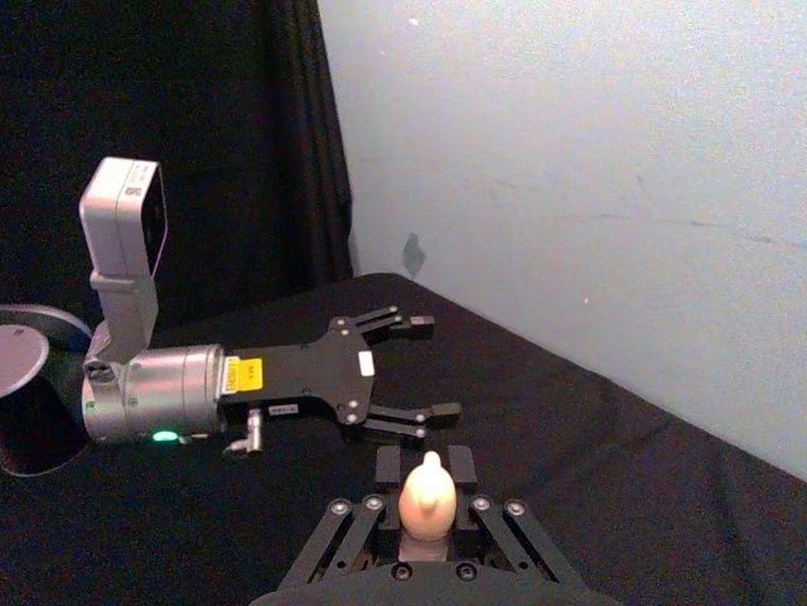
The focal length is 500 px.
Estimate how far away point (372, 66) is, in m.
0.74
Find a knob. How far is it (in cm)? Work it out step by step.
Position in the image: (428, 496)
Edge pixels: (401, 491), (457, 502)
Size in pixels = √((457 − 401)² + (502 − 491)²) = 57 px
Physical size ≈ 1.5 cm
Distance from the camera = focal length × physical size ÷ size in pixels = 500 × 1.5 ÷ 57 = 13.2 cm
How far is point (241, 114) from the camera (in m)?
0.84
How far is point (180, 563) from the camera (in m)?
0.35
